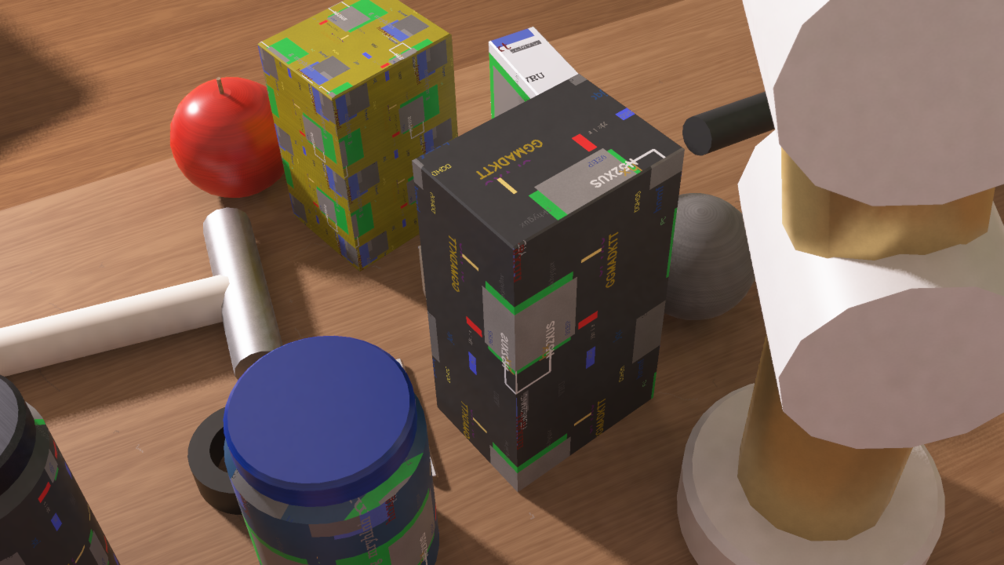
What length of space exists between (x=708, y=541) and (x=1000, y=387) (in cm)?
15.4

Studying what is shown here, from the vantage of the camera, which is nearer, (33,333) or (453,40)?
(33,333)

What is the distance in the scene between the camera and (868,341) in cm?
36.9

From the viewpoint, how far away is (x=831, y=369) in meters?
0.380

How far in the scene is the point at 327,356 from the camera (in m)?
0.465

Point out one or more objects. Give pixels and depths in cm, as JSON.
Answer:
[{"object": "ball", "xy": [707, 259], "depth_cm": 57.2}, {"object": "hammer", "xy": [164, 310], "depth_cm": 60.1}]

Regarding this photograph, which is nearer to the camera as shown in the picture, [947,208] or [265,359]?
[947,208]

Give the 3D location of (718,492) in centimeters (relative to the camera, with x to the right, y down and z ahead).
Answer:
(9.5, 9.2, 50.6)

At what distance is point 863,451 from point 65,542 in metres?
0.303

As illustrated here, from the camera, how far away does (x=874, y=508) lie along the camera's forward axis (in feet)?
1.569

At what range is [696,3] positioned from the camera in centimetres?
81.9

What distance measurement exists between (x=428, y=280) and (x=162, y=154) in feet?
4.913

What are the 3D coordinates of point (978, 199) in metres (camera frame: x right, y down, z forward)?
(0.146, -0.025, 0.354)

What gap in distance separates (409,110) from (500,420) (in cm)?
17.9

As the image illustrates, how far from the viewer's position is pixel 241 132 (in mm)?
646

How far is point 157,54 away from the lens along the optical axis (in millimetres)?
2082

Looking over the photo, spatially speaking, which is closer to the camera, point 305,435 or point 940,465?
point 305,435

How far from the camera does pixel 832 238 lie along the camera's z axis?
366 mm
